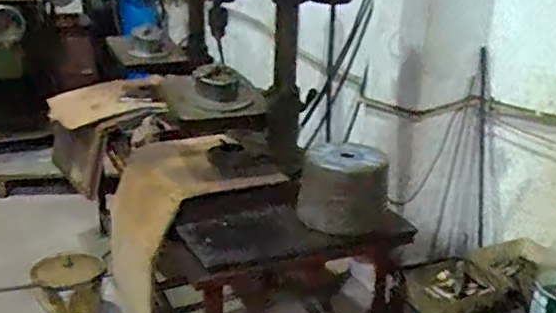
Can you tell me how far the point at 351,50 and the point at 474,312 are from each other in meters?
1.412

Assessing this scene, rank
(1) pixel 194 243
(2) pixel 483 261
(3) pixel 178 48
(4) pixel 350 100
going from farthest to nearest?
1. (4) pixel 350 100
2. (3) pixel 178 48
3. (2) pixel 483 261
4. (1) pixel 194 243

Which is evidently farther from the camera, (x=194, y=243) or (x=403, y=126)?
(x=403, y=126)

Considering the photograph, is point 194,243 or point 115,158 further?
point 115,158

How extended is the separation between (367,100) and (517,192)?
70.4 centimetres

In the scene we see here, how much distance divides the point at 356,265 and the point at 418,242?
1.563 ft

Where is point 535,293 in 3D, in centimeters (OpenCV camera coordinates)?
(66.2, 35.2, 154.0)

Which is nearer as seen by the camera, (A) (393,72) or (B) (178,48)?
(A) (393,72)

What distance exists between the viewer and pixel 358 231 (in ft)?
5.212

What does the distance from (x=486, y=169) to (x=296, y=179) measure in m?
0.850

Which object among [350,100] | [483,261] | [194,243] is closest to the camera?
[194,243]

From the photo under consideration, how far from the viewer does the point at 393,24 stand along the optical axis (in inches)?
91.40

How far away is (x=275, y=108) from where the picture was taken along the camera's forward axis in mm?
1941

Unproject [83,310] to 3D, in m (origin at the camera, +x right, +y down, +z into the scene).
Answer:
(-0.716, 0.568, 2.241)

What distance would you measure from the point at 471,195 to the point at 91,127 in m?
1.455

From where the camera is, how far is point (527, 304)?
1.545 meters

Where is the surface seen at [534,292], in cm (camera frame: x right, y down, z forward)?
(66.1, 35.0, 154.3)

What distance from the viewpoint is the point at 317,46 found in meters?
1.975

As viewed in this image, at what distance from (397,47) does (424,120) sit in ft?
0.947

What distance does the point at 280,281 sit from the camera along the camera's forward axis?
7.484 ft

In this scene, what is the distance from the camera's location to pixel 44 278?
2215mm

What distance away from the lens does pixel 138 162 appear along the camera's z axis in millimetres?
2113

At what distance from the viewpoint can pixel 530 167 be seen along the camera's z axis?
2.086 metres
